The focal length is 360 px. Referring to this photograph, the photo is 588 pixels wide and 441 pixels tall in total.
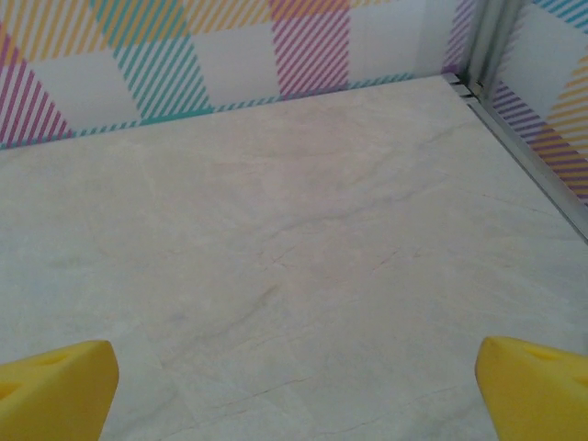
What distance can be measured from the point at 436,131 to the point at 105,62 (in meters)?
0.363

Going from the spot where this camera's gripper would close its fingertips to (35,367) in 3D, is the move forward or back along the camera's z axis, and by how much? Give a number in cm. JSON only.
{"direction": "back", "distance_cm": 1.8}

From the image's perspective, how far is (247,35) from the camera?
395 mm

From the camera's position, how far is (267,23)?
0.390 meters

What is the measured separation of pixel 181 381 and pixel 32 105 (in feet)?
1.225

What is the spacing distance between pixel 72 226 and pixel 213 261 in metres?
0.146

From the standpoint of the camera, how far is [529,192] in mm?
311

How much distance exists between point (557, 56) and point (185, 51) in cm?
39.0

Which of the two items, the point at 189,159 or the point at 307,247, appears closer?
the point at 307,247

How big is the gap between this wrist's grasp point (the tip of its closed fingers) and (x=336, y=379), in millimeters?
152

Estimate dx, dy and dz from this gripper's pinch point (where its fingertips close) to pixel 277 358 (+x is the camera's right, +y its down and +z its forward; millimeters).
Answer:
(-9, 56, 146)

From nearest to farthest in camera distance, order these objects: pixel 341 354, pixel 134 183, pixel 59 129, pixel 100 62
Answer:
pixel 341 354 < pixel 134 183 < pixel 100 62 < pixel 59 129

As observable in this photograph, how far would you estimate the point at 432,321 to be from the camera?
0.807ft

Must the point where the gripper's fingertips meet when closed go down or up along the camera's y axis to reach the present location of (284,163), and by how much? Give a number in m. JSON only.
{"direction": "up", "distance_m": 0.092}

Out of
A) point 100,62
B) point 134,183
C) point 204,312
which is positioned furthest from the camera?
point 100,62

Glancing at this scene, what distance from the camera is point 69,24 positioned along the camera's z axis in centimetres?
35.9

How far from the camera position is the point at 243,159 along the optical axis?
1.211 ft

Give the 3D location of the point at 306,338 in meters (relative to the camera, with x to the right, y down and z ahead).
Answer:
(0.011, 0.079, 0.246)

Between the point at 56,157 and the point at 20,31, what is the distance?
125mm

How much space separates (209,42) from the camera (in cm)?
39.4

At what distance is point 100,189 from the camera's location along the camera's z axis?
1.176 ft

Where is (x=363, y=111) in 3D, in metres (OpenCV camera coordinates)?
(0.083, -0.124, 0.404)

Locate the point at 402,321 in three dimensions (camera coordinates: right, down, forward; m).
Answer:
(0.078, 0.068, 0.248)

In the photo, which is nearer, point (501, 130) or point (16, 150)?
point (501, 130)

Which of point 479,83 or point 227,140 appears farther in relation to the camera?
point 479,83

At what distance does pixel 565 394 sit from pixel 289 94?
0.437m

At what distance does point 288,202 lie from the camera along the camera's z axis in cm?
32.6
